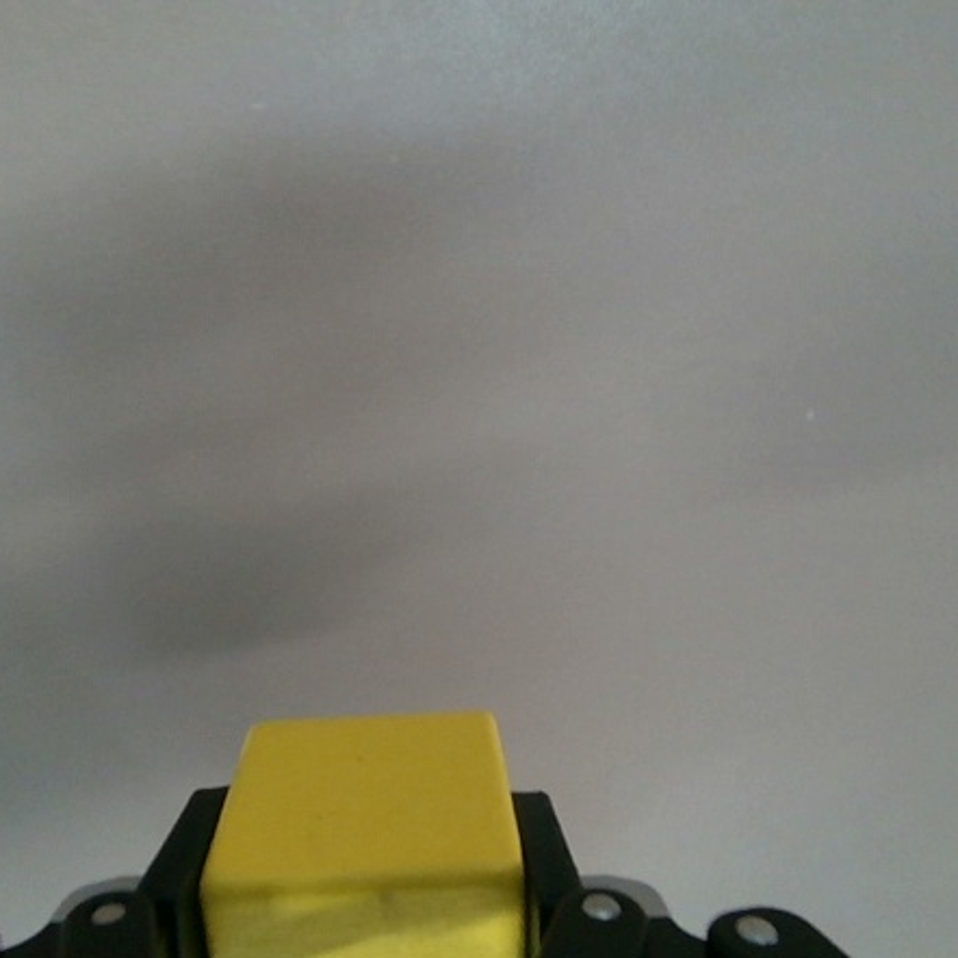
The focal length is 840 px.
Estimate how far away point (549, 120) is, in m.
0.27
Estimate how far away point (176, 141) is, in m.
0.27
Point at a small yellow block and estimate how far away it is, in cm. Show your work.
Position in the image: (365, 820)
Edge pixels: (200, 887), (522, 873)
Apparent size = sqrt((522 - 200)^2 + (887 - 873)^2) = 322 px
Physical size: about 4.8 cm
Distance from the camera = focal length * physical size / apparent size = 840 * 4.8 / 322 = 12.5 cm
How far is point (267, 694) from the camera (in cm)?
37.3
